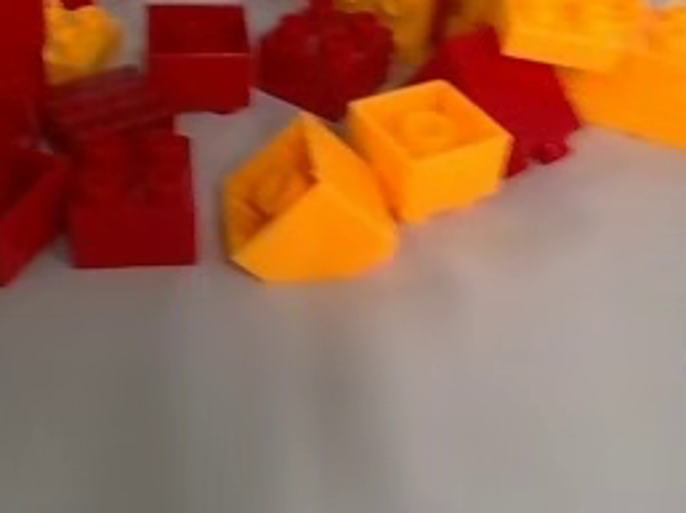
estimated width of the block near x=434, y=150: 3.4 centimetres.
